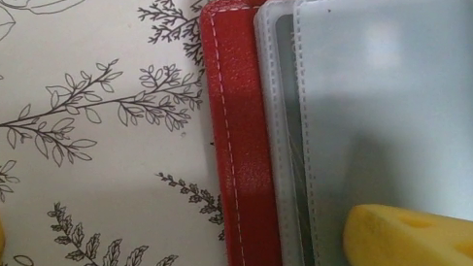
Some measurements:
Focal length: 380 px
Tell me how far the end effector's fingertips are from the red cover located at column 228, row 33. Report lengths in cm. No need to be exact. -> 5cm
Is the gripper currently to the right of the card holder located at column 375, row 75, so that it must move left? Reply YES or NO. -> NO
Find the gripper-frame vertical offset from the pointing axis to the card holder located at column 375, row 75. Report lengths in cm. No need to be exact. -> up: 3cm
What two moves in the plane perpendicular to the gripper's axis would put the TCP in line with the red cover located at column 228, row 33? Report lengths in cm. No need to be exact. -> right: 1cm / up: 4cm
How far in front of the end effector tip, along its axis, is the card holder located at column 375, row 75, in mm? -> 16mm
